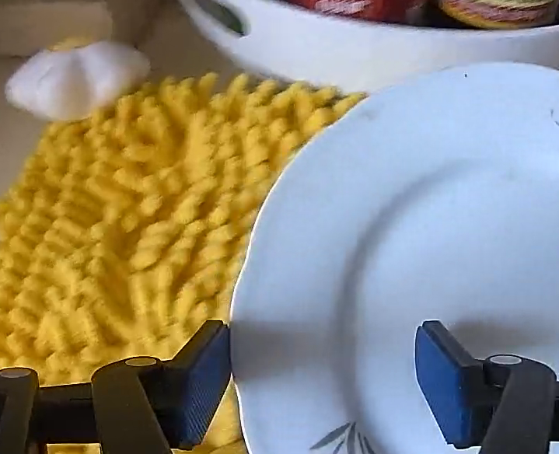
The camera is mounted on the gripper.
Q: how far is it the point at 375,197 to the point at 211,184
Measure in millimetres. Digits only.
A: 91
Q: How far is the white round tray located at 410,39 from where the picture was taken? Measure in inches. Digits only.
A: 8.8
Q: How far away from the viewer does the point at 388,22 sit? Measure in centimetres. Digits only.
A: 23.2
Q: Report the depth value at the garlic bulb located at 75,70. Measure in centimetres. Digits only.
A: 25.2
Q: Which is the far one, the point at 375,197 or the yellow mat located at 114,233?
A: yellow mat located at 114,233
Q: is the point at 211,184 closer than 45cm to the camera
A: yes
